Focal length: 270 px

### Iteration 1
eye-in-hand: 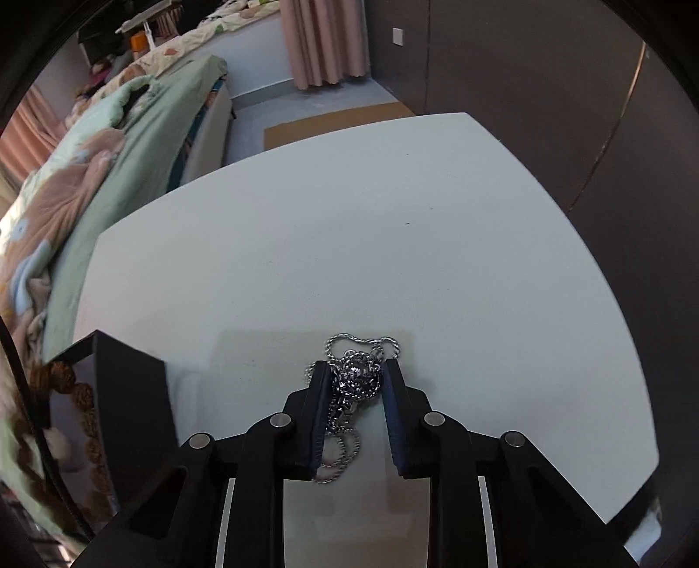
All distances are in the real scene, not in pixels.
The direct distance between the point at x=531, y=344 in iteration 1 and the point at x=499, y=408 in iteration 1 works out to 40 millimeters.

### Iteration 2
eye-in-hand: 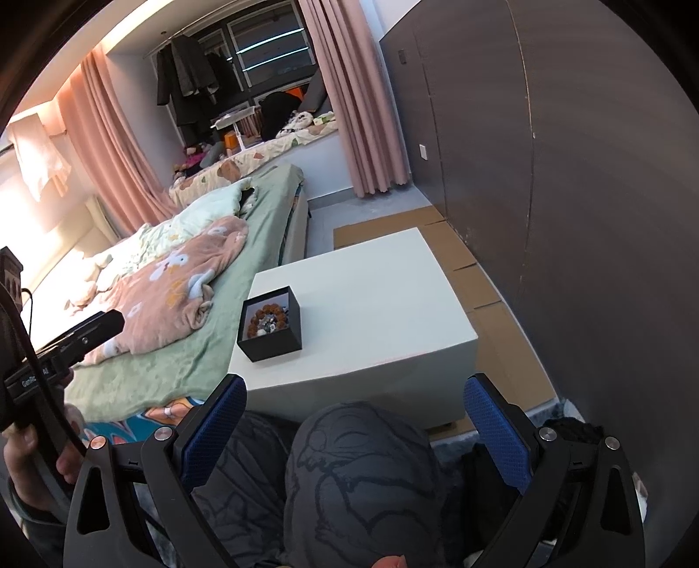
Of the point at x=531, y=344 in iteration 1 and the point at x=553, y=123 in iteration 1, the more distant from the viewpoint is the point at x=553, y=123 in iteration 1.
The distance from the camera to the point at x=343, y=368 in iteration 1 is 119 millimeters.
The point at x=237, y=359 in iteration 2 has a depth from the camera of 479 millimeters.
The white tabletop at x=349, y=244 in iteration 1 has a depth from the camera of 159 millimeters.
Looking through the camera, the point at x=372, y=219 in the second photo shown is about 1674 millimeters away.
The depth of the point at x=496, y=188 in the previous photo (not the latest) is 167 millimeters.
